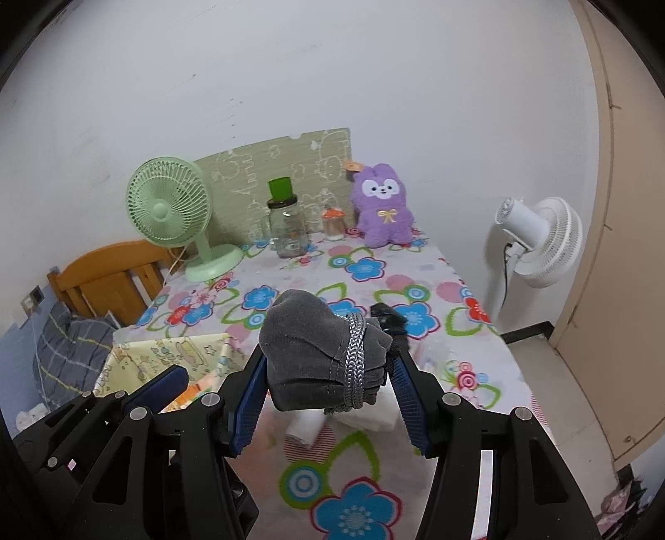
[INFO] depth at the grey pouch near (320,354) (meters): 0.096
[INFO] camera depth of point (517,327) (meters): 1.041
[INFO] more distant of point (254,96) / point (146,162): point (254,96)
